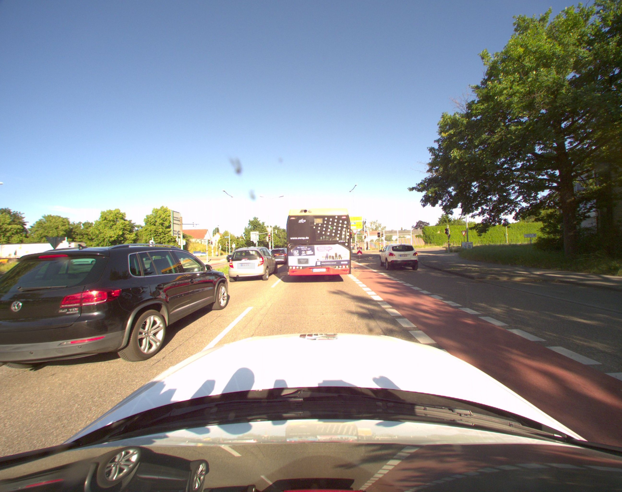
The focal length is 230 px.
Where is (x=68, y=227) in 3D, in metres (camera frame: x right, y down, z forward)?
(-59.78, -4.15, 56.40)

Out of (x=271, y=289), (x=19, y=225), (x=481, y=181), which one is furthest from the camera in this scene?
(x=19, y=225)

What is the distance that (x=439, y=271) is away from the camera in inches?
507

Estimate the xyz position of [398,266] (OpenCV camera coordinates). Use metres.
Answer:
(4.77, 1.25, 13.42)

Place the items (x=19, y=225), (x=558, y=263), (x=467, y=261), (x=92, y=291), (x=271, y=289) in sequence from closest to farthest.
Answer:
(x=92, y=291) < (x=271, y=289) < (x=558, y=263) < (x=467, y=261) < (x=19, y=225)

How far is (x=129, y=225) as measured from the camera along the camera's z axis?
189ft

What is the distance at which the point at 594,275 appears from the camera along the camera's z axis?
8.61 metres

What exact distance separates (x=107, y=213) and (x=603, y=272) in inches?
3035

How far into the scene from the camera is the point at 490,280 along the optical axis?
933cm

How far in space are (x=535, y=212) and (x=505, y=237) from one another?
62035 mm

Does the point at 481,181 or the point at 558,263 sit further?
the point at 481,181

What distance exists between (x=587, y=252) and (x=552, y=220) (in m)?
5.32

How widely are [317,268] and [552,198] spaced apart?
17.1 m

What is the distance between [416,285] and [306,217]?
4921mm

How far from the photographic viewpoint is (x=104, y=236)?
52732mm

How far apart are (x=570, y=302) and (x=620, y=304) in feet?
2.65

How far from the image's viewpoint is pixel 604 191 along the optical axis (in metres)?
13.7

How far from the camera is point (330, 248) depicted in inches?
360

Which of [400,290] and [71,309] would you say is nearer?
[71,309]

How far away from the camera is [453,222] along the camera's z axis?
228 ft

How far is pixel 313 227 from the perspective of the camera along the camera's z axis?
9.05 m

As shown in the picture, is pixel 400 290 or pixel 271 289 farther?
pixel 271 289

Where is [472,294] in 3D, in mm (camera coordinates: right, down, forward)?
(4760, 1484, 7047)
